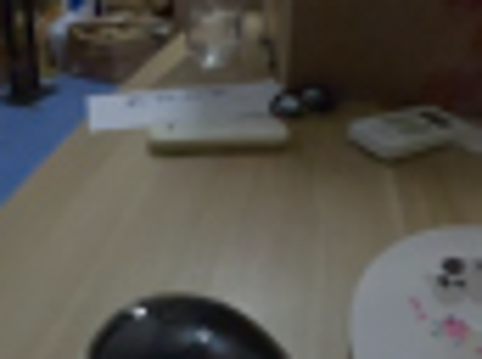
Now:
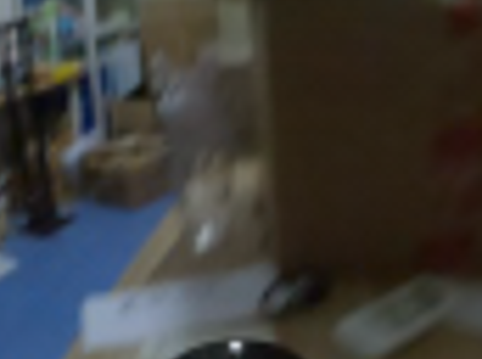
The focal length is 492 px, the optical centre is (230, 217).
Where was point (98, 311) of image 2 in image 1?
[102, 104]
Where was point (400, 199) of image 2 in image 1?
[415, 26]
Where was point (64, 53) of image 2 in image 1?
out of view
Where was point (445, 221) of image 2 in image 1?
[455, 58]
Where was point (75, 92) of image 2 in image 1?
out of view
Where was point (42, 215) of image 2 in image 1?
[24, 86]
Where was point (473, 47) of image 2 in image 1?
out of view
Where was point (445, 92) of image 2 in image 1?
out of view
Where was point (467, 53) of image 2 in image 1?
out of view
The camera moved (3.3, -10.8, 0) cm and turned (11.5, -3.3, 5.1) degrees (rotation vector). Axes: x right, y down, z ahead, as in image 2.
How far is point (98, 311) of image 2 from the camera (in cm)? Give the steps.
In image 1: (102, 104)
Lens distortion: too large to triangulate
Estimated depth ≈ 51.9 cm
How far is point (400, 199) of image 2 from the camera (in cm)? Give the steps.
In image 1: (415, 26)
Lens distortion: too large to triangulate
Estimated depth ≈ 50.3 cm
